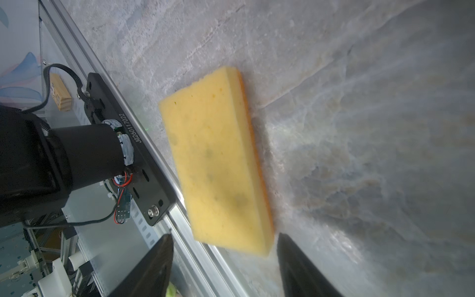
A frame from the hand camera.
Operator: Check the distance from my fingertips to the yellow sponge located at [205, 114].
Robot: Looks like 7.5 cm.
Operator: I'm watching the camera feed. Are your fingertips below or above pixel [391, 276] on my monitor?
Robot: In the frame, the fingertips are above pixel [391, 276].
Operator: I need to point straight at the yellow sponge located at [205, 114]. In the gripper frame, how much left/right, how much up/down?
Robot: The gripper should go 1.2 cm to the left and 5.6 cm up.
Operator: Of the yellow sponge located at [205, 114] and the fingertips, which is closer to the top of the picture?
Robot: The yellow sponge located at [205, 114] is closer to the top edge than the fingertips.
